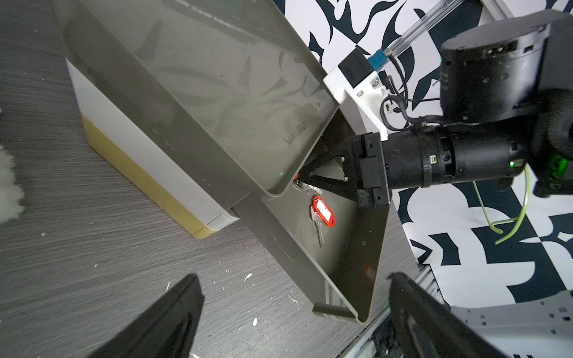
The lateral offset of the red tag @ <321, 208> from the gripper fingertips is thirty-nine millimetres to the right.
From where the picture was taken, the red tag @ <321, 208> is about two hundred sixty-nine millimetres away.
